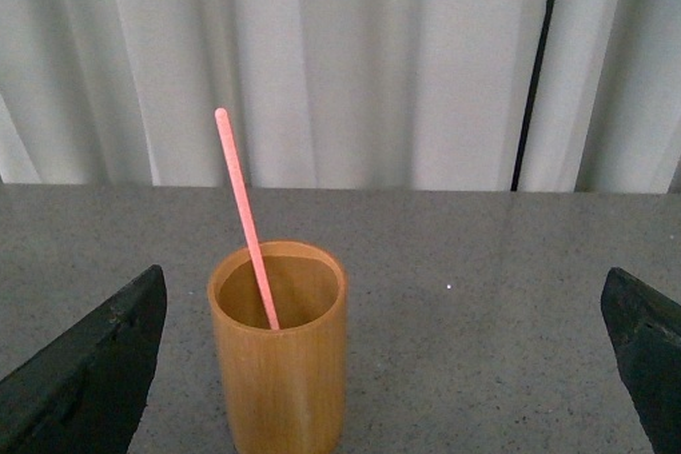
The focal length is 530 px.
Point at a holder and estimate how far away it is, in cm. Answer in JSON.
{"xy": [279, 369], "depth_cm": 28.7}
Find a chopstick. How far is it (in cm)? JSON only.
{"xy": [245, 210], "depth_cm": 32.9}
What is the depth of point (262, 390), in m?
0.298
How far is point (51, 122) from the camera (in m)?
0.613
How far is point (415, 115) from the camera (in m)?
0.599
